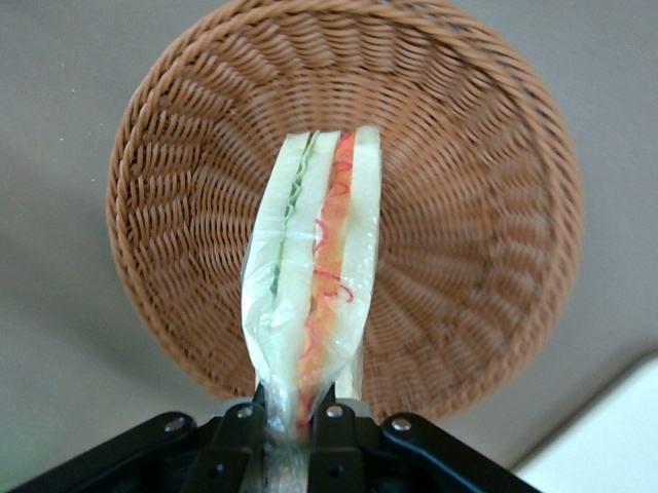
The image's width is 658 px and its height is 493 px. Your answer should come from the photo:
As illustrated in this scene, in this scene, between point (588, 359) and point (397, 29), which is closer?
point (397, 29)

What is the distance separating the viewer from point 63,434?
1.330 ft

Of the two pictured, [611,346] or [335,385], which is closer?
[335,385]

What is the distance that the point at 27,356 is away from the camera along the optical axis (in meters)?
0.378

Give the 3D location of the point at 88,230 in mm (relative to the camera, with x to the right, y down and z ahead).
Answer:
(-200, -18, 326)

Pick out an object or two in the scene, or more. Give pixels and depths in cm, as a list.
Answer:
- basket [462,258]: 28.1 cm
- sandwich [314,298]: 13.7 cm
- tray [606,437]: 32.9 cm

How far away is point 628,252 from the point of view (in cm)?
28.1

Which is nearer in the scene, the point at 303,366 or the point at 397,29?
the point at 303,366

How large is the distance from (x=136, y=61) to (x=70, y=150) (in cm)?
8.9

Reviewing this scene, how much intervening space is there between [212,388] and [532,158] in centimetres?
26.2

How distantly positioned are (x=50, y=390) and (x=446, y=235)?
40.0cm

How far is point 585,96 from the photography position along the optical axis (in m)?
0.253

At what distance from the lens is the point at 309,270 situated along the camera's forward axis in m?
0.141

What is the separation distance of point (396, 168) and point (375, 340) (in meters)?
0.133

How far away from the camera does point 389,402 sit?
29.2cm

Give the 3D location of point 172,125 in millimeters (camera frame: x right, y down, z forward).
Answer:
(-100, -79, 250)

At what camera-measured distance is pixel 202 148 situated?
28.0 centimetres

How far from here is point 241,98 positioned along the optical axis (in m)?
0.263
